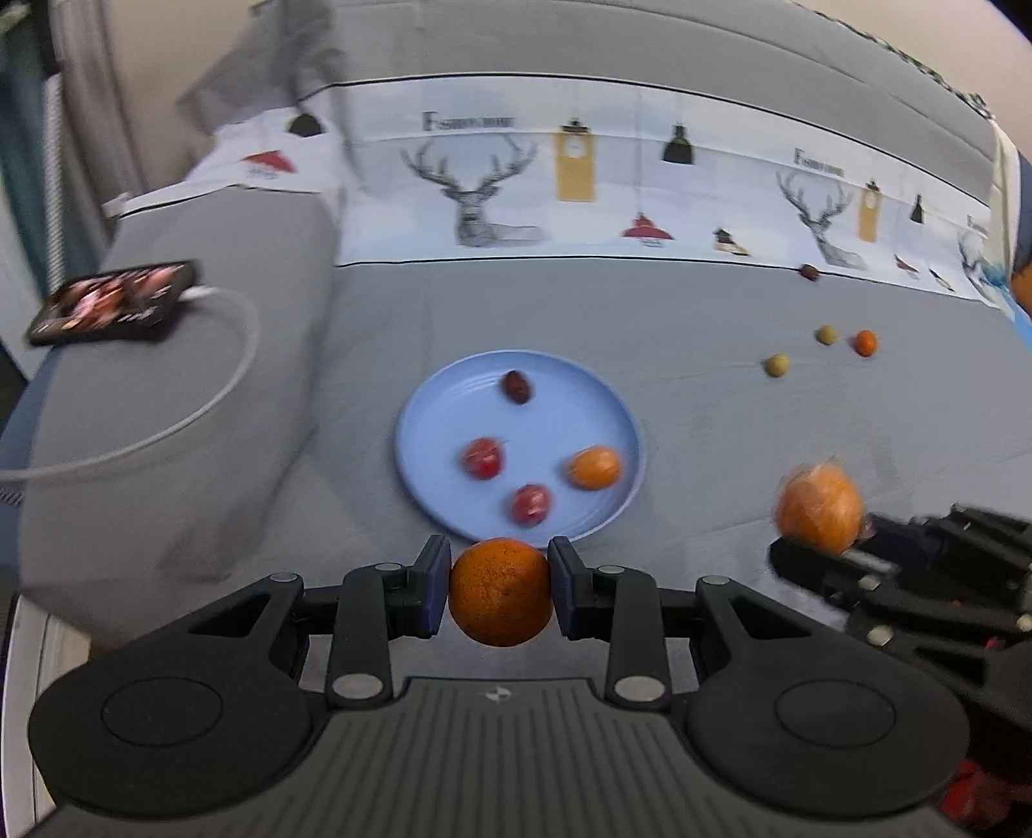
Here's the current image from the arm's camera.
Operator: Give me the depth of the small orange fruit at 596,467.
Robot: approx. 36.5 cm
Operator: What's the 3D distance the phone at 130,303 to the small orange fruit at 596,467?
Robot: approx. 37.2 cm
Operator: How far off is the red fruit at 485,457 from whoever took this picture?
Robot: approx. 36.9 cm
Operator: Tell me the width of the red fruit at 485,457 in the real world.
Robot: approx. 3.1 cm
